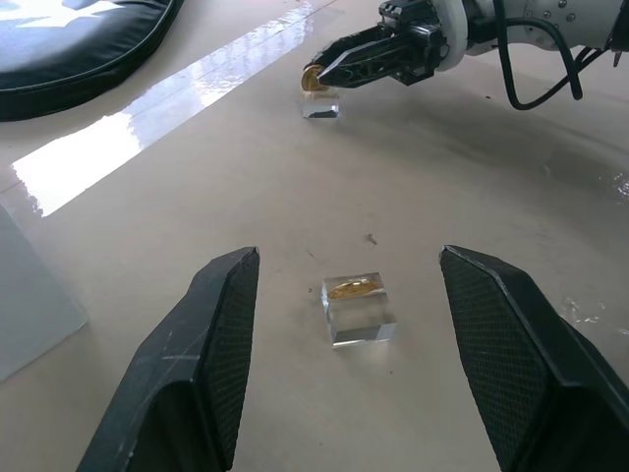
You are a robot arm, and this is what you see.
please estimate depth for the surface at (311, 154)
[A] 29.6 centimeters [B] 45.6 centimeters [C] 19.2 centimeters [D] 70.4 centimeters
A
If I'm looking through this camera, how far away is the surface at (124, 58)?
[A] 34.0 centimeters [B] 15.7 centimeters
A
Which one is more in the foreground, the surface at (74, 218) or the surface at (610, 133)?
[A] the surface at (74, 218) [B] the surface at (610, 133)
A
